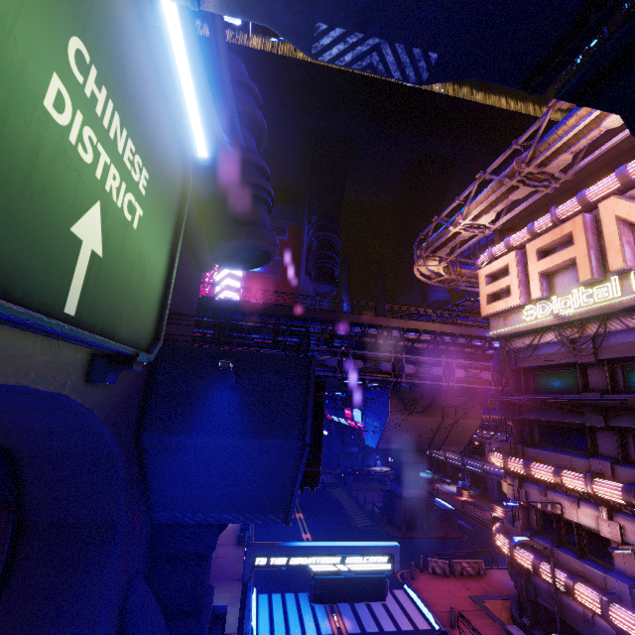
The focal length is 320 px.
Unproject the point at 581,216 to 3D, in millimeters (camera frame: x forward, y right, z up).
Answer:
(15039, 12525, 4770)

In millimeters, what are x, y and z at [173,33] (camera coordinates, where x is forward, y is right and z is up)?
(5586, -2540, 5001)

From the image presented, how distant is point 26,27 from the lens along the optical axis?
311 centimetres

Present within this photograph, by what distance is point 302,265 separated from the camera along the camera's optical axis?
74.1 metres

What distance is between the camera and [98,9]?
4199 millimetres

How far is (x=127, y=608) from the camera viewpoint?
31.4 feet

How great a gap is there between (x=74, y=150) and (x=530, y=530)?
25.2 m

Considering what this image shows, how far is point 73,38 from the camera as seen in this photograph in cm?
379

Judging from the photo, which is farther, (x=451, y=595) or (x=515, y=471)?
(x=451, y=595)

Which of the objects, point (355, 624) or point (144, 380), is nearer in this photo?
point (144, 380)

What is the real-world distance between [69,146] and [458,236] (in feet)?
75.0

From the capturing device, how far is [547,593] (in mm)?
16484

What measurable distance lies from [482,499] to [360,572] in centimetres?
4285

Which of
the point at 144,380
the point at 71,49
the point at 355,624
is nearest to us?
the point at 71,49

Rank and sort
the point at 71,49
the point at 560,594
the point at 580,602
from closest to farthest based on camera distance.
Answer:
the point at 71,49
the point at 580,602
the point at 560,594

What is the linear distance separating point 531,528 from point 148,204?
80.1 ft

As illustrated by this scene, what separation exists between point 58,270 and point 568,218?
21.9m

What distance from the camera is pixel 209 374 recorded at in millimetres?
9922

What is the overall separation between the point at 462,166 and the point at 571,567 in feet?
263

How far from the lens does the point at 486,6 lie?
9.64 feet

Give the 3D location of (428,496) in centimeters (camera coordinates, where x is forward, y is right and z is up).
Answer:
(4431, 1544, -2500)

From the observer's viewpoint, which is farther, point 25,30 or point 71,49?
point 71,49

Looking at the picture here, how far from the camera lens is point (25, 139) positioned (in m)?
3.24
